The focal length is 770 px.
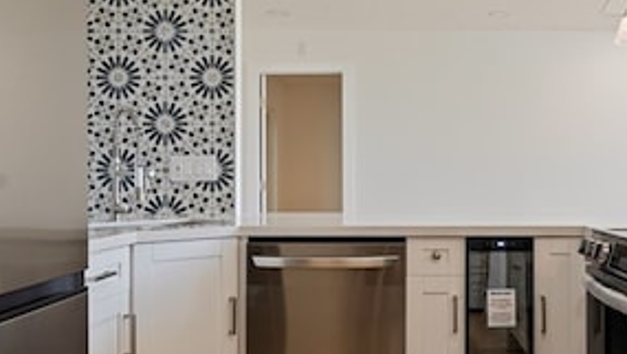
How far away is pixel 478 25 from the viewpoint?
6.55 meters

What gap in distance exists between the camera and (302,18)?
21.1ft

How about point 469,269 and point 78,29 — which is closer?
point 78,29

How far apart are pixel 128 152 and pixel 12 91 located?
2.15m

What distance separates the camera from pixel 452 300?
289 centimetres

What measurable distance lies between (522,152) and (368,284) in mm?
4161

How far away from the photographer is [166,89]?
352 centimetres

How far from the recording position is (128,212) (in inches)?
138

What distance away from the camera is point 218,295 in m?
2.87

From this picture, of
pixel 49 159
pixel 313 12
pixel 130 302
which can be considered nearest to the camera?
pixel 49 159

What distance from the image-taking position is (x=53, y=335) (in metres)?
1.58

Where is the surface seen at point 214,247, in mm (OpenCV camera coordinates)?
(-351, 259, 2870)

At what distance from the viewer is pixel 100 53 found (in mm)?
3551

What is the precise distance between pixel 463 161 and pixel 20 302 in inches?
220

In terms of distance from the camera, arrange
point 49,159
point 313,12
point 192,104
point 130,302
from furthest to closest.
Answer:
1. point 313,12
2. point 192,104
3. point 130,302
4. point 49,159

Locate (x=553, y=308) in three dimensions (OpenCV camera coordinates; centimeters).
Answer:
(92, 50, 283)

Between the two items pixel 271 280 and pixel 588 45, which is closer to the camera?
pixel 271 280

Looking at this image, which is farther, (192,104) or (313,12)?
(313,12)

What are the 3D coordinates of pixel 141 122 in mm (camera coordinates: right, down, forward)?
(-734, -235, 3521)

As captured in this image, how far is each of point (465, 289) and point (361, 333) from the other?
43 centimetres

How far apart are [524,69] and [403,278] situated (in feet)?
14.1

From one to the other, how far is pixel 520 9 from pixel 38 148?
199 inches

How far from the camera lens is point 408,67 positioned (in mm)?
6808
